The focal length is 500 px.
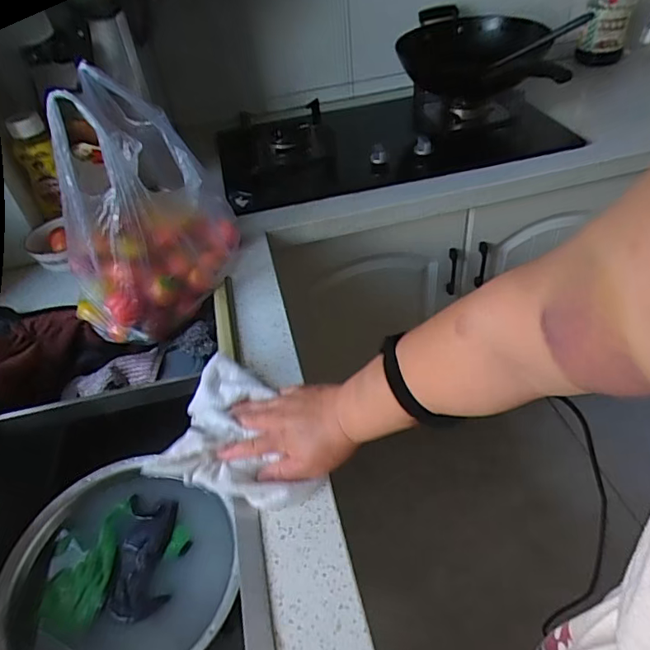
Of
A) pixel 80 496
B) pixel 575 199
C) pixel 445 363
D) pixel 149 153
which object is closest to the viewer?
pixel 445 363

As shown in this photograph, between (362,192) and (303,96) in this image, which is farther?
(303,96)

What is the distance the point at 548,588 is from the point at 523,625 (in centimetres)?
11.0

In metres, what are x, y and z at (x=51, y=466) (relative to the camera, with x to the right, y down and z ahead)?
(-0.416, 0.215, 0.764)

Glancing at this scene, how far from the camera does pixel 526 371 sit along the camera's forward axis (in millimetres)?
335

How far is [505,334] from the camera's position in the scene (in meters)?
0.328

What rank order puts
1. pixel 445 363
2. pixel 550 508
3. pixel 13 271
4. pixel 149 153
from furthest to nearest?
1. pixel 550 508
2. pixel 13 271
3. pixel 149 153
4. pixel 445 363

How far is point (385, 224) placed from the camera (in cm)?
98.6

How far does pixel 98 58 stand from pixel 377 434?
85.2cm

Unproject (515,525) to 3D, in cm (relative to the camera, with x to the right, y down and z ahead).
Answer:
(47.1, 49.5, 123.7)

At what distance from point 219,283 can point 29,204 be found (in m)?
0.409

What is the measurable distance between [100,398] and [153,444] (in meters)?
0.240

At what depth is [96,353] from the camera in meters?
0.747

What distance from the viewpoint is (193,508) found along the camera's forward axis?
2.189 feet

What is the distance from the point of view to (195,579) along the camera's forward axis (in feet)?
1.970

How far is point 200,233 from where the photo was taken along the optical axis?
78.1cm

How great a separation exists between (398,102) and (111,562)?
1.338 metres

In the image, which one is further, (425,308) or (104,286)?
(425,308)

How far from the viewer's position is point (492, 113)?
1.239 meters

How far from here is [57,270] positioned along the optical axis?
0.846 meters

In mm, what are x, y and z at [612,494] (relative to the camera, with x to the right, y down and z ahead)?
(790, 466, 1380)

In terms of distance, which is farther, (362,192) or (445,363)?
(362,192)

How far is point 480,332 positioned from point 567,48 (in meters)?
1.499
